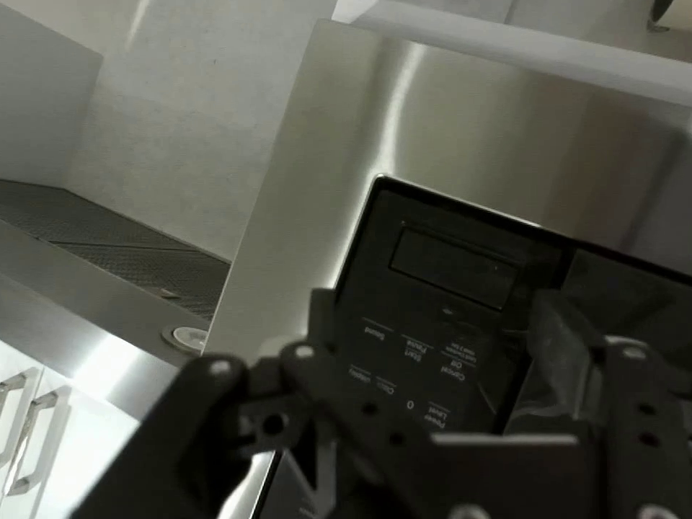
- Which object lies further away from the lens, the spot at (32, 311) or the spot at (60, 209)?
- the spot at (60, 209)
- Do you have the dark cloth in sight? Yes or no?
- no
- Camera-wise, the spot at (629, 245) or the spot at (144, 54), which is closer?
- the spot at (629, 245)
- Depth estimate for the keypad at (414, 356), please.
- 11.4 inches
